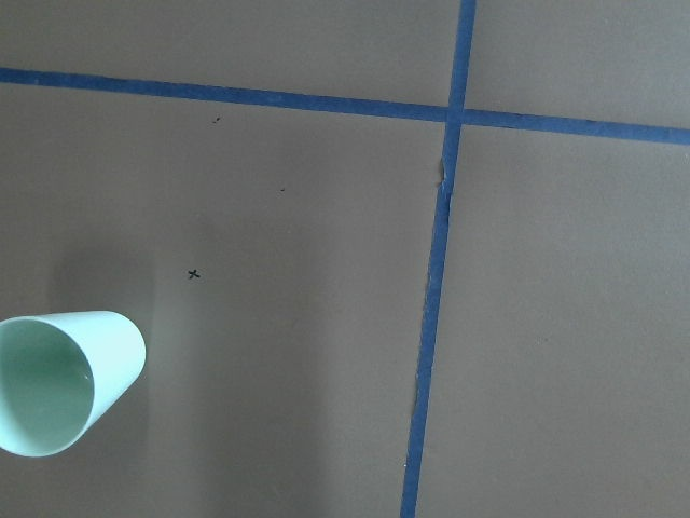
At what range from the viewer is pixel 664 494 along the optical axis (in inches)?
13.41

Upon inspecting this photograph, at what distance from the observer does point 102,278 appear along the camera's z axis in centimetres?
34.8

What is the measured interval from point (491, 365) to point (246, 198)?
0.20 m

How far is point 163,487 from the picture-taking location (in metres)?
0.36

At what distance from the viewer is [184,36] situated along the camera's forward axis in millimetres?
336

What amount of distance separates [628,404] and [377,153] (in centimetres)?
24.0

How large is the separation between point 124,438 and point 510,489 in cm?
27.4

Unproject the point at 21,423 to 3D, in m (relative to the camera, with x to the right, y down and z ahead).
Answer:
(-0.190, 0.097, 0.290)

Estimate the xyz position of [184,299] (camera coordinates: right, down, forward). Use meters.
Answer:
(-0.112, 0.029, 0.347)

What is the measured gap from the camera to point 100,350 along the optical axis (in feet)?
0.93

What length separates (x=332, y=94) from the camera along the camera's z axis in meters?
0.33

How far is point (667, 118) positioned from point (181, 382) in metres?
0.37

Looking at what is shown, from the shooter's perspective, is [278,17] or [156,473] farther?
[156,473]

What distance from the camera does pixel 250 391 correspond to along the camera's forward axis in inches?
13.73

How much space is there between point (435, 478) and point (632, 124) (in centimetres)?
27.3

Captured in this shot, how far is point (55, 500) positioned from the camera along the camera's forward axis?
0.36m

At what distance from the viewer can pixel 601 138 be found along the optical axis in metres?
0.33

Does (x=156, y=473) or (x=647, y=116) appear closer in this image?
(x=647, y=116)

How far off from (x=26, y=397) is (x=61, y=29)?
0.24 m

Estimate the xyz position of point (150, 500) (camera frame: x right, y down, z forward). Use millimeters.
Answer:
(-140, 174, 357)
